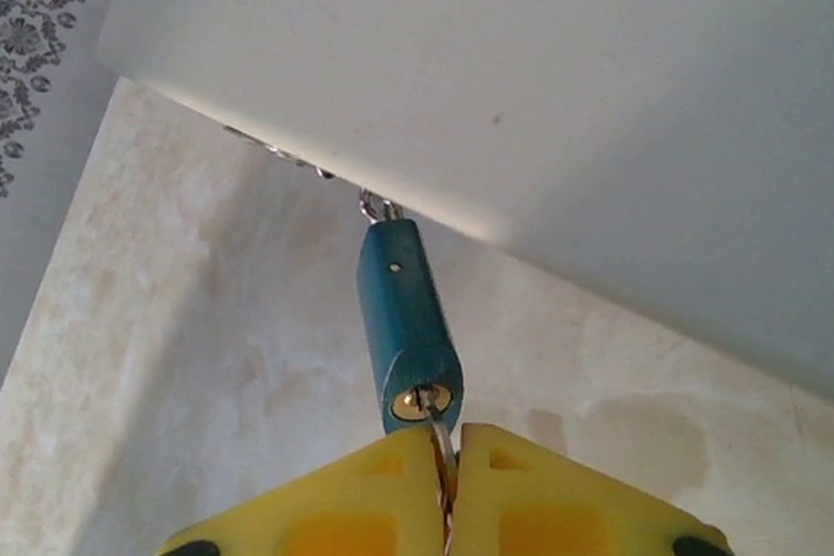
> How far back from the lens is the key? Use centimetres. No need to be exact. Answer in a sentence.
From where the picture was taken, the key is about 9 centimeters away.
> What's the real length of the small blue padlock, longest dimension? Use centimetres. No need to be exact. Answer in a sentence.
In the real world, the longest dimension of the small blue padlock is about 3 centimeters.
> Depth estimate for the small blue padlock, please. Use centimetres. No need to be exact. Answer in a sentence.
Measured from the camera, the small blue padlock is 9 centimeters away.
